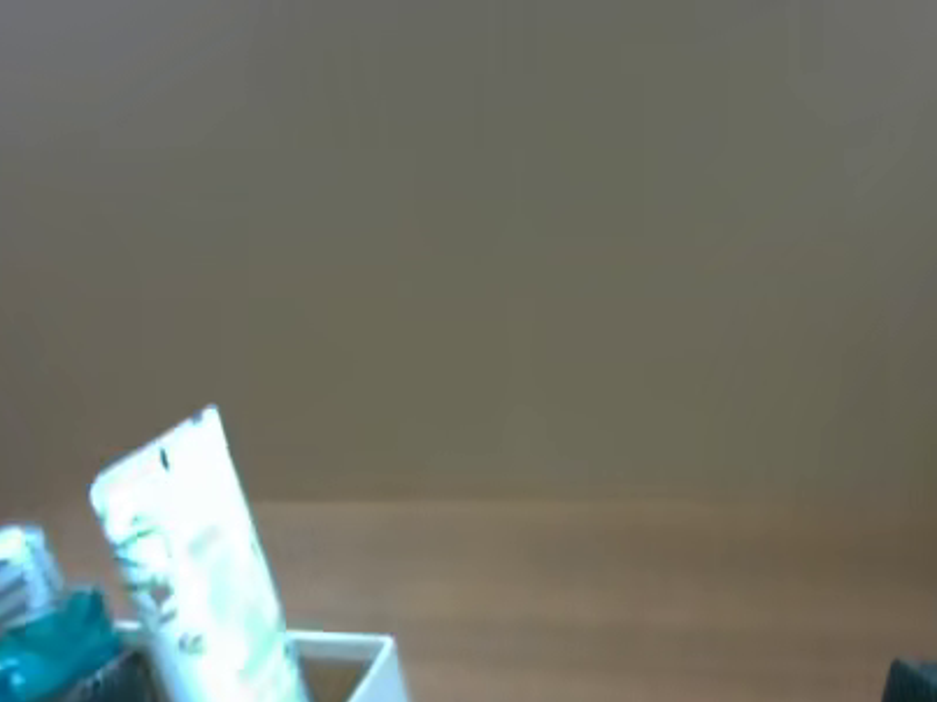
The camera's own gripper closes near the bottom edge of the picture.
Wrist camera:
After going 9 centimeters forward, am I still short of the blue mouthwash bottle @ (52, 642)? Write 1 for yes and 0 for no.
1
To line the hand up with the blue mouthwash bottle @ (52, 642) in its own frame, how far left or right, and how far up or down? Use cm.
19.9 centimeters to the left and 13.9 centimeters down
